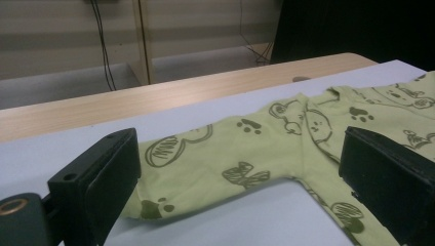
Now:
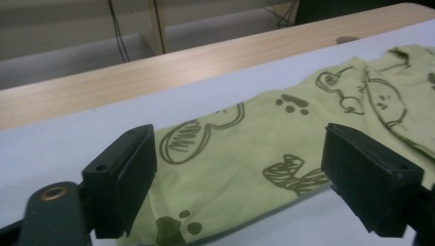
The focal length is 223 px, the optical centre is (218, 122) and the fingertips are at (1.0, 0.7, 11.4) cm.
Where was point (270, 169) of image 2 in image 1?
[227, 171]
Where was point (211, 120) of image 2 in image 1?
[186, 136]
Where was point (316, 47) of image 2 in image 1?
[276, 84]
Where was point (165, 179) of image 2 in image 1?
[148, 177]
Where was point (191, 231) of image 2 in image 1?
[166, 209]
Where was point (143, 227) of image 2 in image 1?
[132, 204]
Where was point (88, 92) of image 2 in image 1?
[84, 112]
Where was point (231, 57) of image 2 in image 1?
[206, 89]
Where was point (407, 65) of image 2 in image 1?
[338, 100]
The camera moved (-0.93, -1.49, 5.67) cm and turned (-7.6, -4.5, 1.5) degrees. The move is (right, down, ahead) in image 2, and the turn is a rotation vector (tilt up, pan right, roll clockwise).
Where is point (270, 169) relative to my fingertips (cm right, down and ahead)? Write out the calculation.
Match in image 1: (227, 171)
Lens distortion: small
Corrected for the turn = (227, 171) rotated by (7.6, 4.5, -1.5) degrees = (245, 140)
Parallax in y = 140 − 169 = -29 px
Pixels from centre = 140 − 122 = 18 px
Depth = (focal length × move down − pixels from centre × move ahead) / parallax = (223 × (-1.49) − 18 × 5.67) / (-29) = (-332.27 − 102.06) / (-29) = -434.33 / (-29) = 15.0 cm
Right of the camera = (x − centre x) × depth / focal length = (270 − 218) × 15.0 / 223 = 3.5 cm
Down from the camera = (y − centre y) × depth / focal length = (169 − 122) × 15.0 / 223 = 3.2 cm
Offset = (right, down, depth) − fingertips = (3.5, 3.2, 15.0) − (1.0, 0.7, 11.4) = (2.5, 2.5, 3.6) cm
Between the fingers? no
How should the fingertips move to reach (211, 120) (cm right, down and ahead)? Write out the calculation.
Match in image 1: (186, 136)
Lens distortion: small
Corrected for the turn = (186, 136) rotated by (7.6, 4.5, -1.5) degrees = (204, 107)
Parallax in y = 107 − 120 = -13 px
Pixels from centre = 107 − 122 = -15 px
Depth = (focal length × move down − pixels from centre × move ahead) / parallax = (223 × (-1.49) − (-15) × 5.67) / (-13) = (-332.27 − (-85.05)) / (-13) = -247.22 / (-13) = 19.0 cm
Right of the camera = (x − centre x) × depth / focal length = (211 − 218) × 19.0 / 223 = -0.6 cm
Down from the camera = (y − centre y) × depth / focal length = (120 − 122) × 19.0 / 223 = -0.2 cm
Offset = (right, down, depth) − fingertips = (-0.6, -0.2, 19.0) − (1.0, 0.7, 11.4) = (-1.6, -0.9, 7.6) cm
Between the fingers? no
